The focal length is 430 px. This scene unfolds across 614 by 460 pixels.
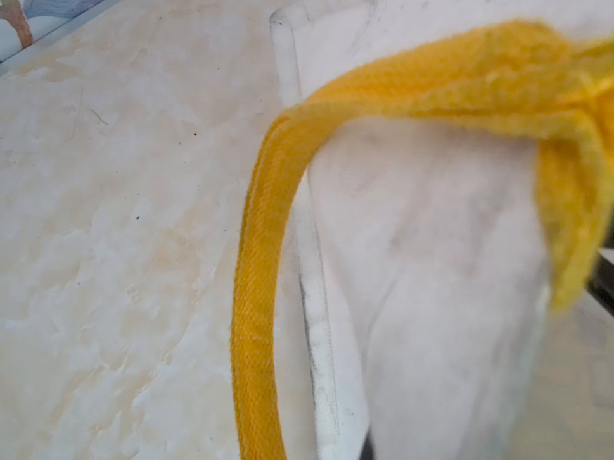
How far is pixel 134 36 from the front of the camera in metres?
0.372

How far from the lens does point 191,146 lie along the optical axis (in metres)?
0.356

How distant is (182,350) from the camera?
0.348 m

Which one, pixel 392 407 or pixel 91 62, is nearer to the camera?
pixel 392 407

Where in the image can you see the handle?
(260, 292)

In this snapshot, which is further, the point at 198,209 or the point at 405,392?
the point at 198,209

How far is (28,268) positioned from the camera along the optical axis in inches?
14.87

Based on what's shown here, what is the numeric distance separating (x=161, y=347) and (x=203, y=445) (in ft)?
0.229

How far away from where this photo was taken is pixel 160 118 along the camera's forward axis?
0.363 meters

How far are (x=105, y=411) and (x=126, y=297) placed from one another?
7.3cm

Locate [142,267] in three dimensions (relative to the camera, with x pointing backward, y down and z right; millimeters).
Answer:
(-359, 22, -114)

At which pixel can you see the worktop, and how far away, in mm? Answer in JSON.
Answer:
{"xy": [2, 259], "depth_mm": 382}

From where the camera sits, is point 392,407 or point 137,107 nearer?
point 392,407

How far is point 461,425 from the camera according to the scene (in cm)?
7.4

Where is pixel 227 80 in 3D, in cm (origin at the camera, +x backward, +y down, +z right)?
(-35.3, -11.4, -6.0)

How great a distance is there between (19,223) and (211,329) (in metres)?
0.166

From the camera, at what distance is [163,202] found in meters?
0.358

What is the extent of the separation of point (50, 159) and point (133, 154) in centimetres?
6.3

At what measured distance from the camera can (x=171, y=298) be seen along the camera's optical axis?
0.352 metres
